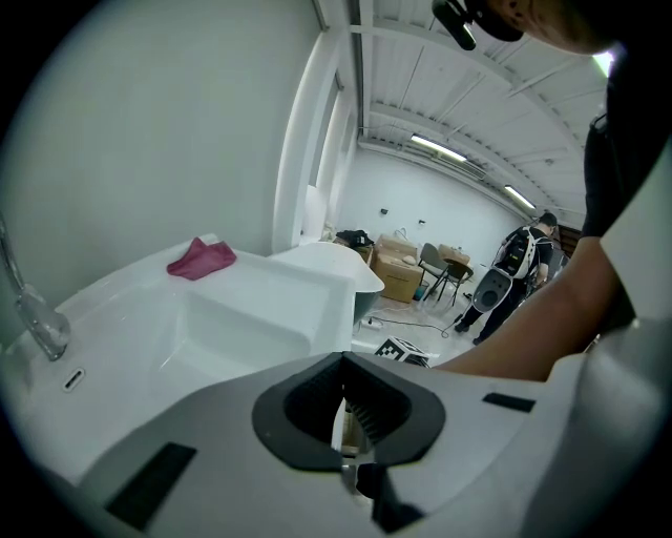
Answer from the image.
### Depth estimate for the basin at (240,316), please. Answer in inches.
About 11 in from the camera.

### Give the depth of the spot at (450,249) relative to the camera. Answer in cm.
Around 342 cm.

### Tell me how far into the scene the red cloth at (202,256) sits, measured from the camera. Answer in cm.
36 cm from the camera.

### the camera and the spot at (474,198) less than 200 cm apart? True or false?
False

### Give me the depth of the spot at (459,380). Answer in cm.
Looks like 5 cm.

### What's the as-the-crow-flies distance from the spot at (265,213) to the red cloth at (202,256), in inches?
roughly 32 in

